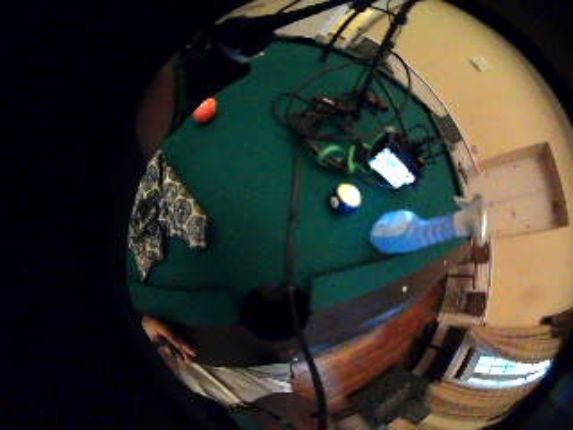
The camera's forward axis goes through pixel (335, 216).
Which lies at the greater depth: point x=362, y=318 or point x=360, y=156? point x=360, y=156
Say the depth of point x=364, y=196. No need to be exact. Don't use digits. thirty-two centimetres
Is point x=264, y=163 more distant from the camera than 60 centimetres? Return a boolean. false
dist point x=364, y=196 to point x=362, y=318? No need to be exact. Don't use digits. twenty-six centimetres
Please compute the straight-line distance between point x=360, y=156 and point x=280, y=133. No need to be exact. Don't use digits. nineteen centimetres
